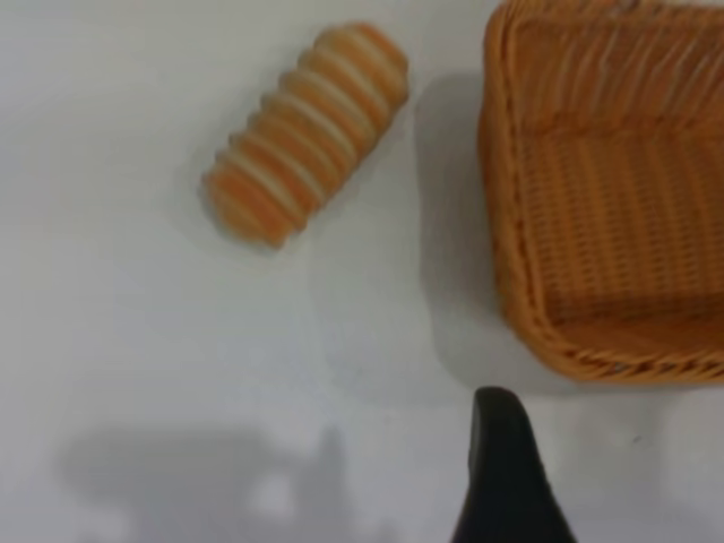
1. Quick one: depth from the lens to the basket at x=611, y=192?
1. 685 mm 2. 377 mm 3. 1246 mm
2
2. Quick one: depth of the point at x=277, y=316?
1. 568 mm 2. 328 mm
2
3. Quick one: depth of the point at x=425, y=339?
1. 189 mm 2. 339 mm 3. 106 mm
2
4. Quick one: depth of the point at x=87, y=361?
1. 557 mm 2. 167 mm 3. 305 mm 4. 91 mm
3
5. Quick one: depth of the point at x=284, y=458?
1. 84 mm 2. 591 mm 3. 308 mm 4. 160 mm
3
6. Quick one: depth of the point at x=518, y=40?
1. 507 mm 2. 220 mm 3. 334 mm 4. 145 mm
3
